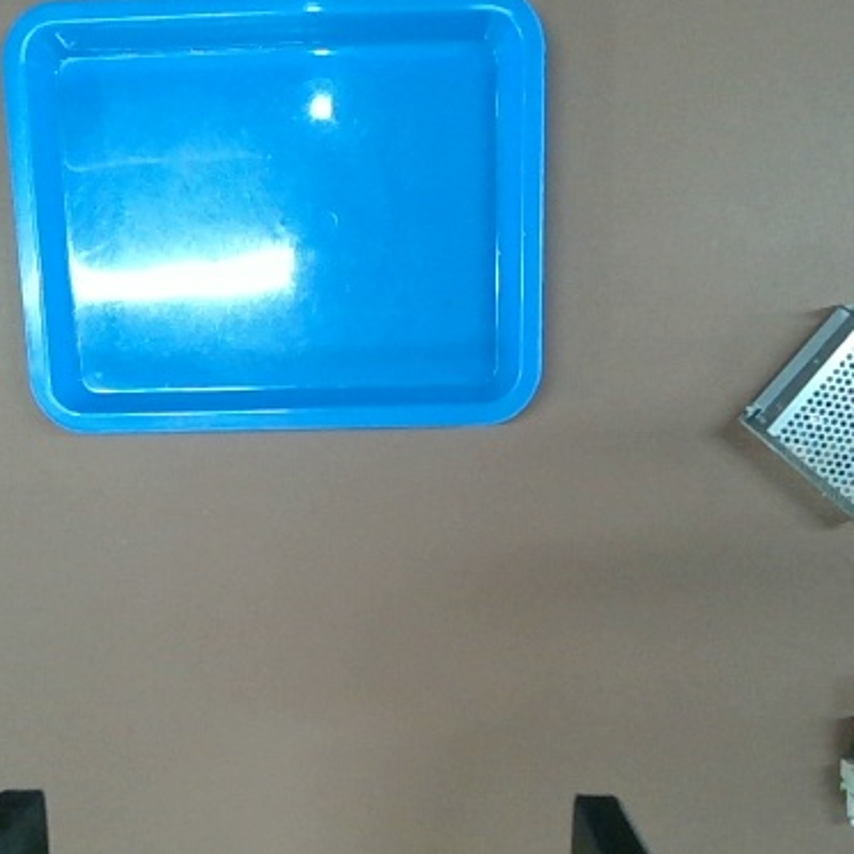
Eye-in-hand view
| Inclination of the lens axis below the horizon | 83 degrees |
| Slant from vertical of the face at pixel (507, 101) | 36 degrees |
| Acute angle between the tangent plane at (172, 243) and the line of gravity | 90 degrees |
